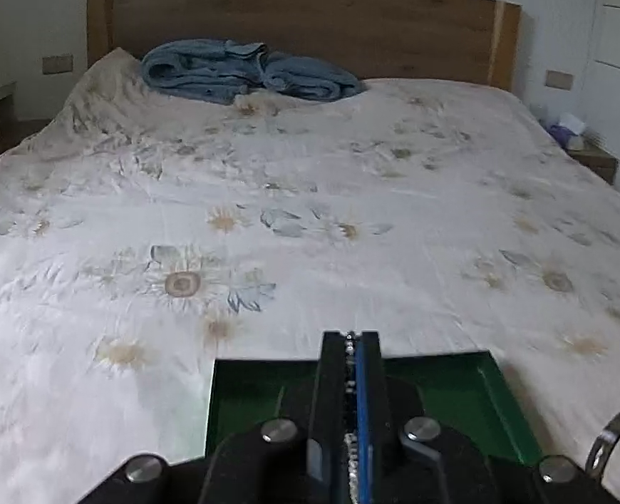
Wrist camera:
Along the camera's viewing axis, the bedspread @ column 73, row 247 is 65.9 cm out.
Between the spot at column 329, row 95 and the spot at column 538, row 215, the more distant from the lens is the spot at column 329, row 95.
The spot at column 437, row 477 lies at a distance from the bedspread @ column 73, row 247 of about 72.6 cm.
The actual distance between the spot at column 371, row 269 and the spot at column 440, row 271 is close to 10.6 cm.
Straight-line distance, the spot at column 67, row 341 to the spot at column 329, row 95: 120.7 cm.
